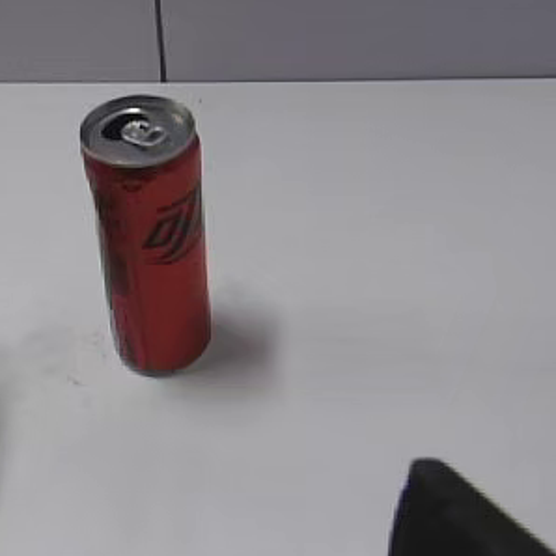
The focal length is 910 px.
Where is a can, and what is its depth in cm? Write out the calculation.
Pixel: (139, 140)
Endpoints: (99, 243), (202, 225)
Apparent span = √((202 − 99)² + (243 − 225)²) = 105 px
Physical span ≈ 5.0 cm
Distance from the camera = focal length × physical span / apparent span = 910 × 5.0 / 105 = 43.3 cm
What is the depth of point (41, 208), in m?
0.603
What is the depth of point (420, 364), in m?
0.490
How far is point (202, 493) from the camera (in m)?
0.449
